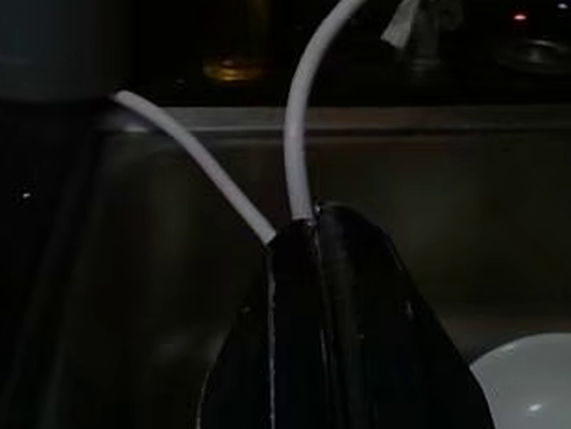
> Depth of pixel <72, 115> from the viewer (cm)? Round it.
51 centimeters.
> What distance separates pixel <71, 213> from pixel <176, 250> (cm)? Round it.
15 centimeters.
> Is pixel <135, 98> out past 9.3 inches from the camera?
Yes.
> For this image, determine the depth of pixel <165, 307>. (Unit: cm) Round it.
56 centimeters.
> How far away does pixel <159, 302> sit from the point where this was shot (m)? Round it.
0.55 meters.
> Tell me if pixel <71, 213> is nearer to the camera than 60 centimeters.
Yes.
